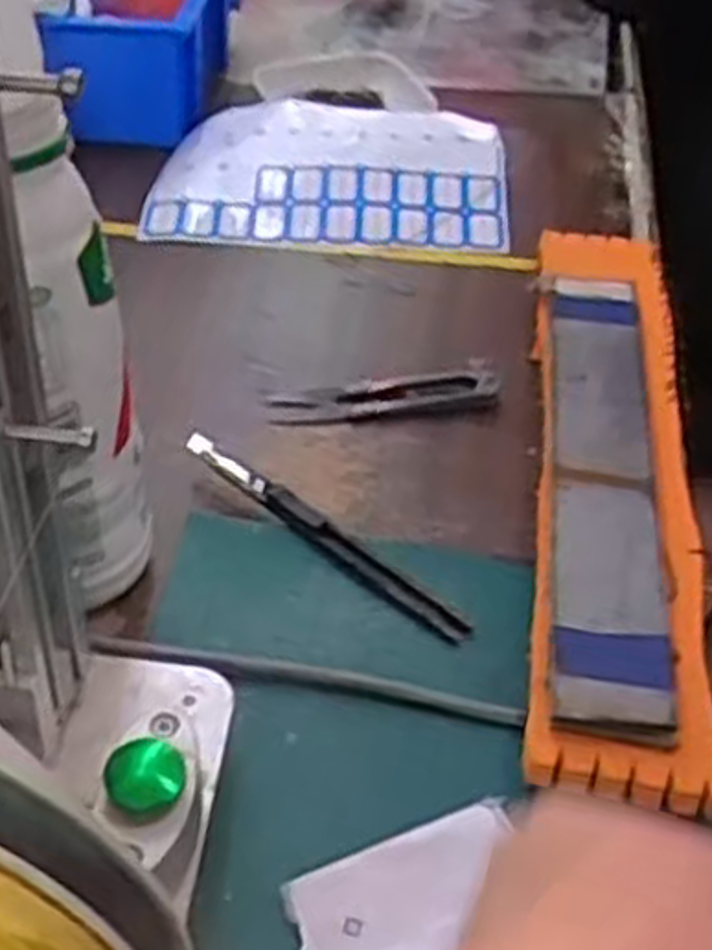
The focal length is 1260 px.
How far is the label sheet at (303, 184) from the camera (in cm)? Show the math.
Edge pixels: (150, 187), (508, 196)
Real span: about 20.4 cm
Span in the image = sqrt((508 - 150)^2 + (196 - 187)^2) = 358 px
Distance from the camera = focal length * real span / span in the image = 1260 * 20.4 / 358 = 71.8 cm
